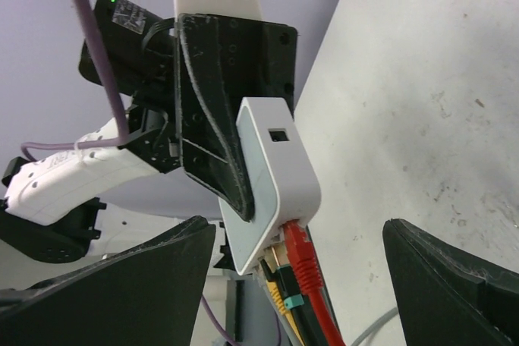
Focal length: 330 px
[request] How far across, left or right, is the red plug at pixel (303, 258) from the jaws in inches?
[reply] right 0.1
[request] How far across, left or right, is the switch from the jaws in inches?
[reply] left 0.4
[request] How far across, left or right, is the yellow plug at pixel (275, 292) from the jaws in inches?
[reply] left 0.5
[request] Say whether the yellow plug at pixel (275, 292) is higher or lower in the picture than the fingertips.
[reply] lower
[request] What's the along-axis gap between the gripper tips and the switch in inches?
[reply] 0.5
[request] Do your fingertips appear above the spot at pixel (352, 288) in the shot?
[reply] yes
